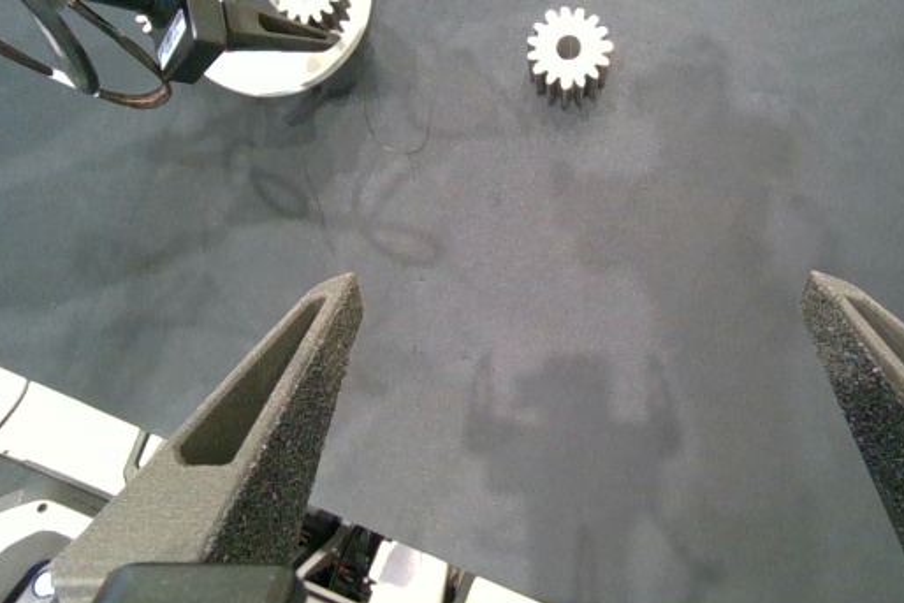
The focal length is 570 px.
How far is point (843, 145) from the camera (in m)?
0.352
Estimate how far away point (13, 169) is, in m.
0.389
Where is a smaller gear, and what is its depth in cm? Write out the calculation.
Position in the image: (568, 44)
Opposite edges: (529, 50), (609, 65)
Span in pixels = sqrt((609 - 529)^2 + (65 - 50)^2) = 81 px
True span ≈ 4.8 cm
Distance from the camera = focal length * true span / span in pixels = 570 * 4.8 / 81 = 33.8 cm
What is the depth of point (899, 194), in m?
0.349
